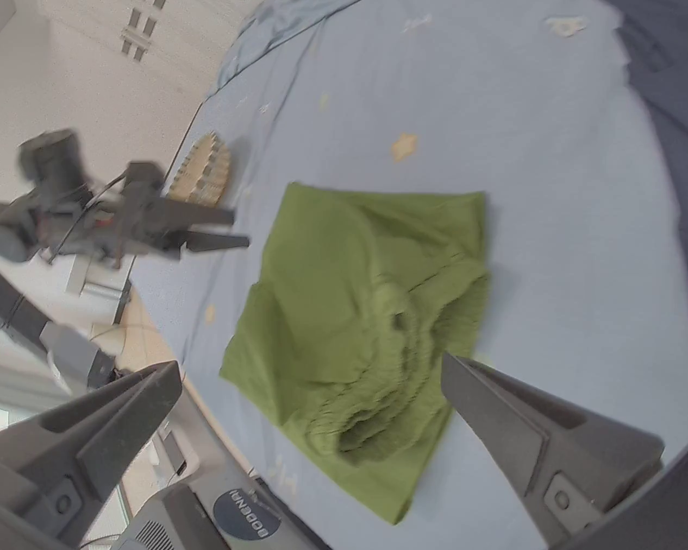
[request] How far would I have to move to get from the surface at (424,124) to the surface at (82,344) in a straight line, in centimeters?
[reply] 65.3 centimeters
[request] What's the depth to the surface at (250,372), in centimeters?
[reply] 29.7 centimeters
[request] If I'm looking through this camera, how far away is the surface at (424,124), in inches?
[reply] 11.3 inches
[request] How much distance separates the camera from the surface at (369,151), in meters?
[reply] 0.330 meters
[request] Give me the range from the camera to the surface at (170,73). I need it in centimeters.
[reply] 163.2 centimeters
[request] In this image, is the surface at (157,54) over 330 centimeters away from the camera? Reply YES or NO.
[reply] NO
